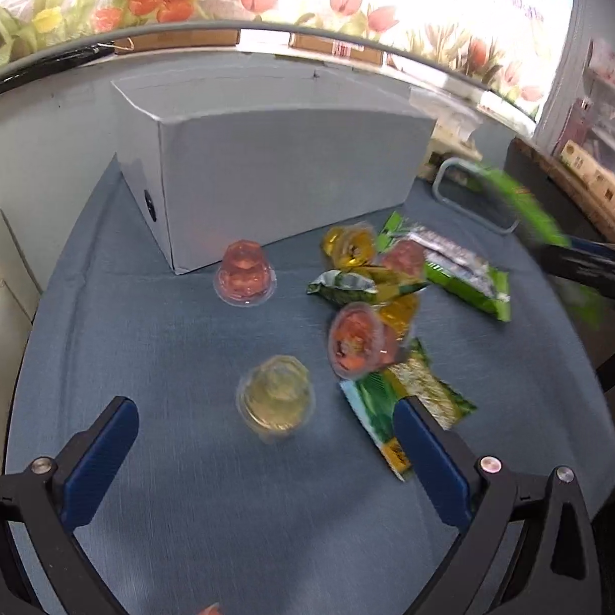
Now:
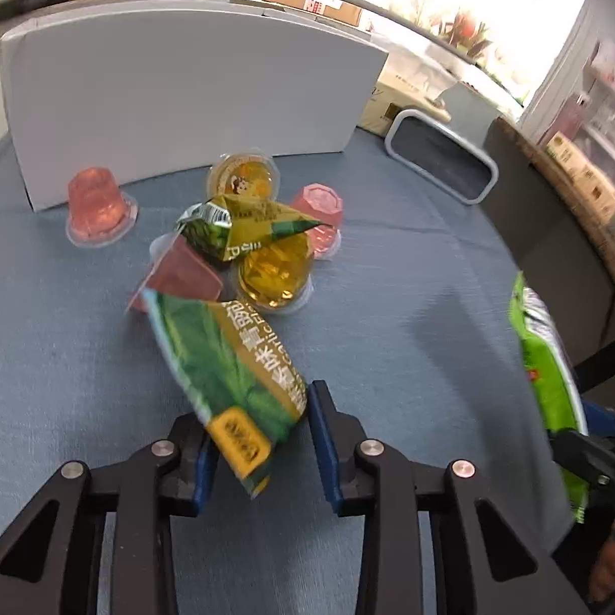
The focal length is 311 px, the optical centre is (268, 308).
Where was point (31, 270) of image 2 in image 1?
[195, 329]
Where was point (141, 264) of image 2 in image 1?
[293, 319]
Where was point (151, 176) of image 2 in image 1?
[272, 242]
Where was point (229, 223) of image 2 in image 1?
[375, 289]
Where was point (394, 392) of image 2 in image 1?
[476, 392]
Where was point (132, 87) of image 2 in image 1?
[267, 172]
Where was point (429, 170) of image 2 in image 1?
[470, 209]
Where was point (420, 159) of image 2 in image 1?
[462, 200]
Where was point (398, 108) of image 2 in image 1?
[439, 155]
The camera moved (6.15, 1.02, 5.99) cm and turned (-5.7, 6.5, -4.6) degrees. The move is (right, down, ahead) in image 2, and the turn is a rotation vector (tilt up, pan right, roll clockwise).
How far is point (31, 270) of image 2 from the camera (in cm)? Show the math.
Match in image 1: (195, 329)
Lens distortion: too large to triangulate
Depth ~ 13.4 cm
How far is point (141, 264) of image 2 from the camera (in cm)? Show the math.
Match in image 1: (293, 319)
Lens distortion: too large to triangulate
Depth ~ 15.5 cm
